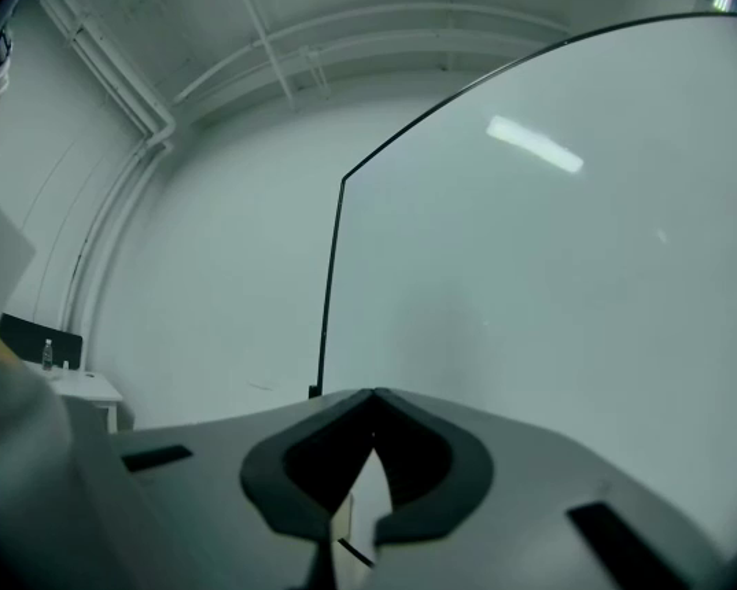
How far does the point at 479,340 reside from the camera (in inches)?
8.32

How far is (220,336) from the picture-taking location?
0.838m

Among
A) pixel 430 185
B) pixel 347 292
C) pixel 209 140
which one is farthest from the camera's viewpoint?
pixel 209 140

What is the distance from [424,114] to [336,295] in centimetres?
46.0

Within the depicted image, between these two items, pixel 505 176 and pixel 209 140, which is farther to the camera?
pixel 209 140

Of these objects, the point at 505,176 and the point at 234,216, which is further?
the point at 234,216

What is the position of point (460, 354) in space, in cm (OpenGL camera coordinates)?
(10.6, -7.0, -22.5)

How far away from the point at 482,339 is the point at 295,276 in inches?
30.71

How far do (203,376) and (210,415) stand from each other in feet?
0.589

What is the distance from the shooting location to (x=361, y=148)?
1.025 m

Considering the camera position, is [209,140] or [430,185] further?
[209,140]

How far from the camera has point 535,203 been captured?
0.603 ft

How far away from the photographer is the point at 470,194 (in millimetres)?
253

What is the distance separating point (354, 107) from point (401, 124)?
45.6cm

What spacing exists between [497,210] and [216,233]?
1.353 m

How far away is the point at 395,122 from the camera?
1065 millimetres

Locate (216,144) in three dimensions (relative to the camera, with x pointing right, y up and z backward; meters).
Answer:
(-1.436, 1.372, -1.400)

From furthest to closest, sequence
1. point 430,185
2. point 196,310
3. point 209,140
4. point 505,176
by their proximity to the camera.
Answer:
point 209,140
point 196,310
point 430,185
point 505,176

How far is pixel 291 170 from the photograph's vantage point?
1064 mm

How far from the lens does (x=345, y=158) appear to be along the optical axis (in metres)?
1.018

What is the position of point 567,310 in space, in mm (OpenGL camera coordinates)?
(187, -18, -149)

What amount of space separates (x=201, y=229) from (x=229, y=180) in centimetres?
40.2

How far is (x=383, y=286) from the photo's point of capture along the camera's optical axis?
1.134ft
